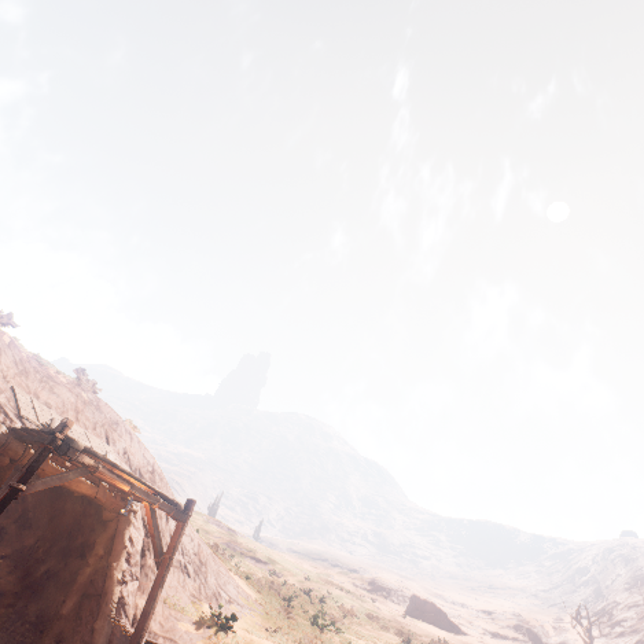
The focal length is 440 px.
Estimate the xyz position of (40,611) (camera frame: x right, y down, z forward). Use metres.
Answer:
(-8.41, 8.70, 13.24)

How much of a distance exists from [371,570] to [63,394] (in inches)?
2643

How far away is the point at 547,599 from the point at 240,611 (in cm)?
7829

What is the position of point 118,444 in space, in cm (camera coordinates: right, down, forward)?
(-755, 459, 1648)

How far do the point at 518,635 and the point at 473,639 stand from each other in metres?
13.4

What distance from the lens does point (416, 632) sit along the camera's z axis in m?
36.7

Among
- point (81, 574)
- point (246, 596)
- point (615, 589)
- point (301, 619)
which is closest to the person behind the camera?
point (81, 574)

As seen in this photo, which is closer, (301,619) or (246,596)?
(246,596)

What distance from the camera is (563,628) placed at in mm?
57196

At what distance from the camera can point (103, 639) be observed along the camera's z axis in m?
11.3

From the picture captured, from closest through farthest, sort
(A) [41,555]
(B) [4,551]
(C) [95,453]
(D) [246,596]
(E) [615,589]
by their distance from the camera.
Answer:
(C) [95,453] → (A) [41,555] → (B) [4,551] → (D) [246,596] → (E) [615,589]

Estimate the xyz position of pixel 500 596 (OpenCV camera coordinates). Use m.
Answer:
(30.29, 46.65, 73.27)

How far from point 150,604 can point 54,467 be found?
176 inches

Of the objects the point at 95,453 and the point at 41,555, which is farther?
the point at 41,555

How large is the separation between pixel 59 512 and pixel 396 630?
28.6 meters

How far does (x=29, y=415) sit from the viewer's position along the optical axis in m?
12.1

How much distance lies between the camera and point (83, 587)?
41.6ft

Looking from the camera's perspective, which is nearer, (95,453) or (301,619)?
(95,453)

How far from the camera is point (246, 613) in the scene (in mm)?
16314

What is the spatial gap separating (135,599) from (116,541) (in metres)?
1.80

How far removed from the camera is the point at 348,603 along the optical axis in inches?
1537

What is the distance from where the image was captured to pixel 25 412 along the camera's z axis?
1200 cm

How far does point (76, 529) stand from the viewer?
1436 centimetres
